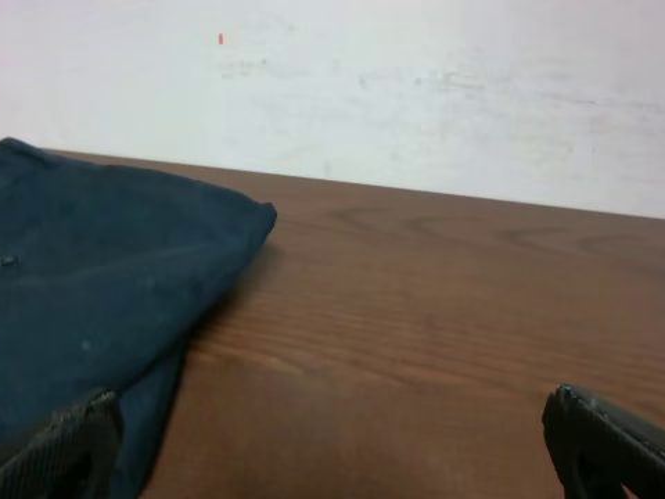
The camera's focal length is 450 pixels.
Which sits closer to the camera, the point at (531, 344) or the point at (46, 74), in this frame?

point at (531, 344)

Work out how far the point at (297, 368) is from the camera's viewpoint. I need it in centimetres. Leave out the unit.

32.2

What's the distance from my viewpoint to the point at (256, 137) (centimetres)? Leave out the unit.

59.5

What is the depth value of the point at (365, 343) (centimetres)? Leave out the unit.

35.0

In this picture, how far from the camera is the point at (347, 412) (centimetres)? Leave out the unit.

29.4

